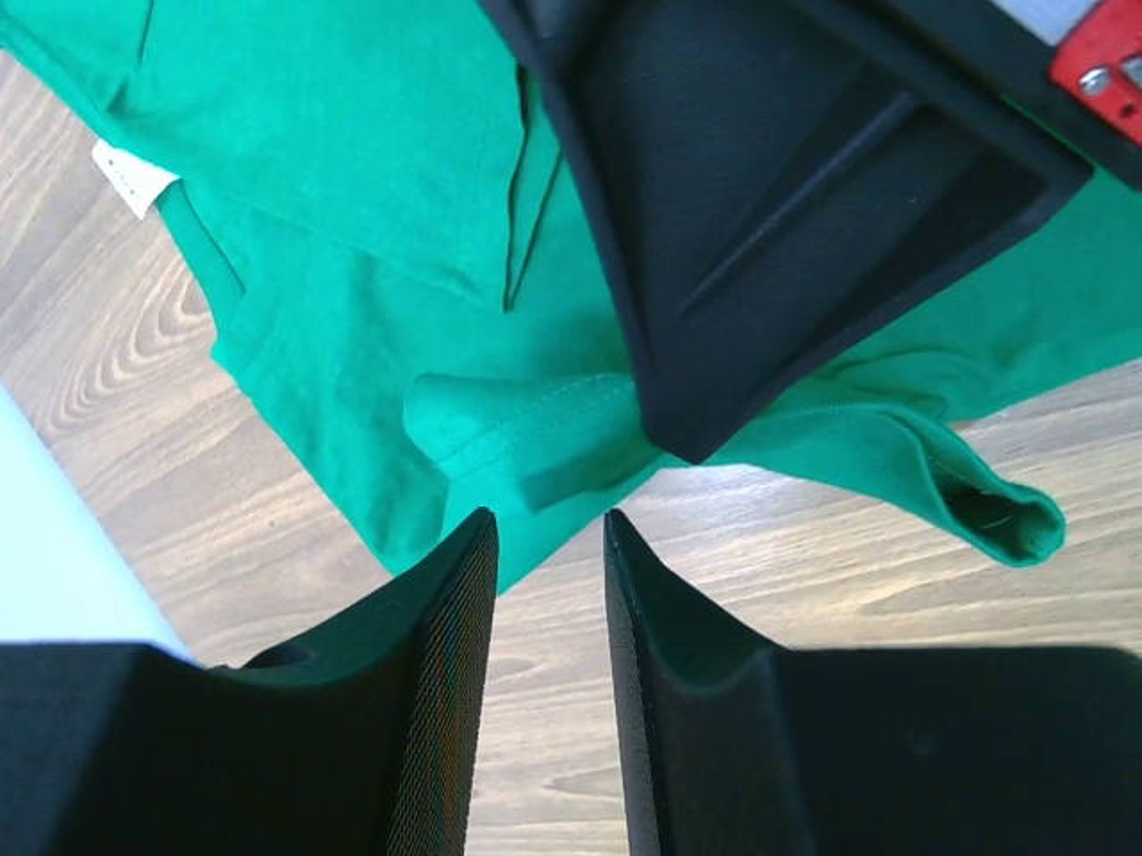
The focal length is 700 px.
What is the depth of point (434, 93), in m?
0.22
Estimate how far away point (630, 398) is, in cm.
14.3
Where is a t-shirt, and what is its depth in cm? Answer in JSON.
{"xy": [418, 329], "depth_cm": 26.0}
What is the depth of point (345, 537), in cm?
33.4
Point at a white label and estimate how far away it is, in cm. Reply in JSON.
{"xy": [136, 179], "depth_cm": 28.0}
